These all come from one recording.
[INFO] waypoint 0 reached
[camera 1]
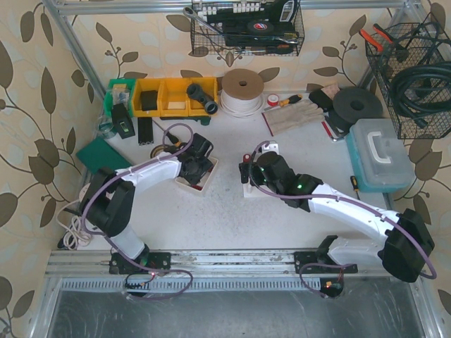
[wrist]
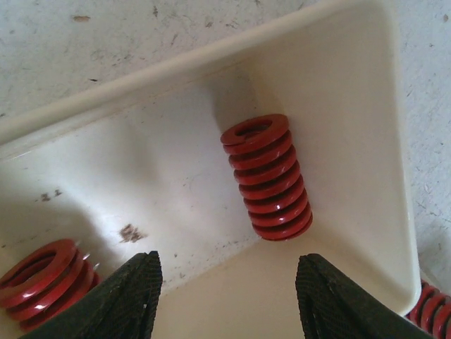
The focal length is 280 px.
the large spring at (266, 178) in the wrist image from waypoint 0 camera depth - 11.2 cm
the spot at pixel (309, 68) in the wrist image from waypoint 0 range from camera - 9.4 cm
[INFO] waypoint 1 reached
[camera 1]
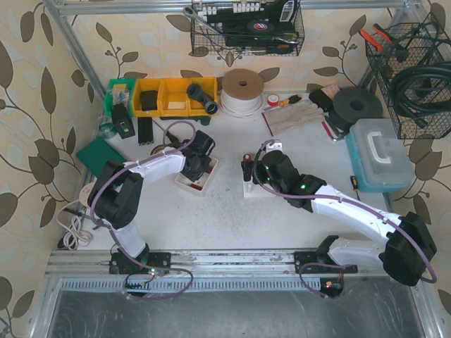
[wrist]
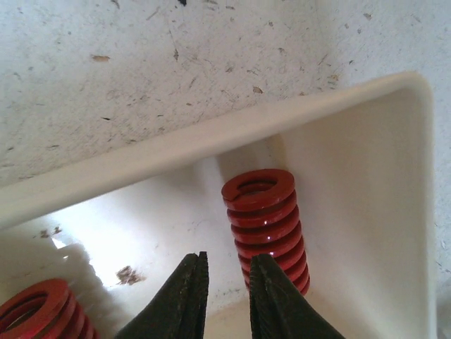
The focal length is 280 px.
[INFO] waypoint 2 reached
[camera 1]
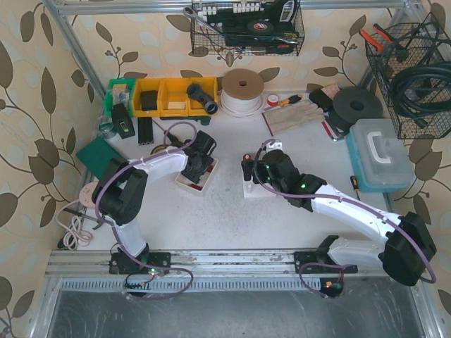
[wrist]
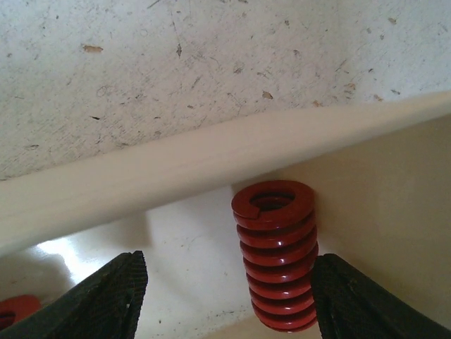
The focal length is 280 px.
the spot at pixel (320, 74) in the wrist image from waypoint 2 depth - 11.3 cm
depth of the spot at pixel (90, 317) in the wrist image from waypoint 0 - 5.4 cm
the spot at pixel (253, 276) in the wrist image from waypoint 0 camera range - 13.5 cm
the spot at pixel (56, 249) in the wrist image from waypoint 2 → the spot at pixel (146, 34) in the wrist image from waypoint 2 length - 8.1 cm
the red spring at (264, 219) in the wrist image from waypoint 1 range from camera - 10.0 cm
